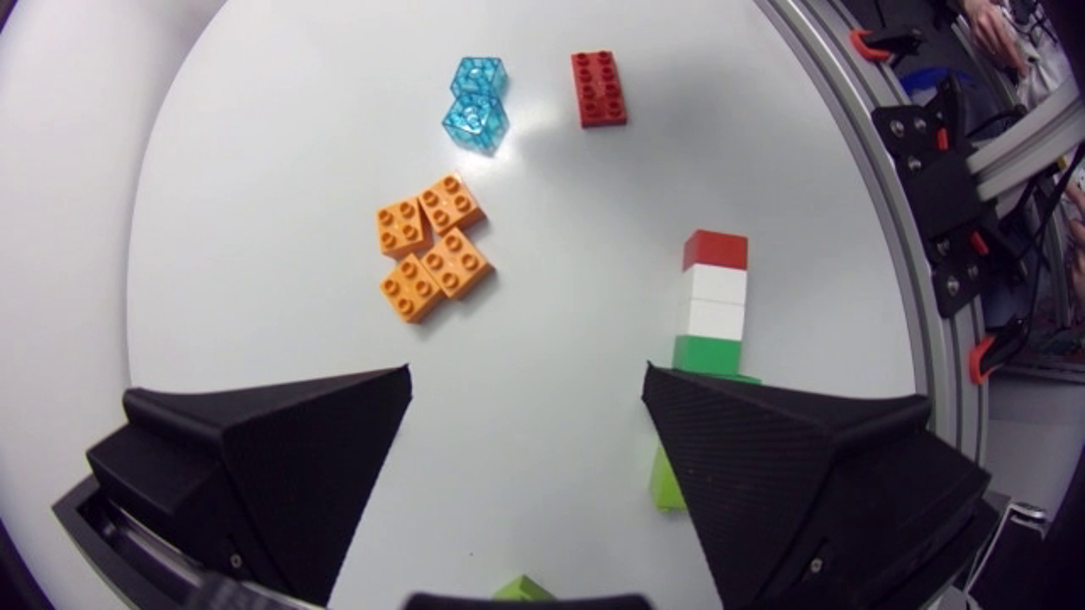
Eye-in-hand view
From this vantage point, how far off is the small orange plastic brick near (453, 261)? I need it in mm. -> 227 mm
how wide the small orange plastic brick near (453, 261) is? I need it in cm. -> 2.9 cm
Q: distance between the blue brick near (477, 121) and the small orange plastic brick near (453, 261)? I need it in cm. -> 9.7 cm
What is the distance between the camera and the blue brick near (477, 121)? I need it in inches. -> 9.5 in
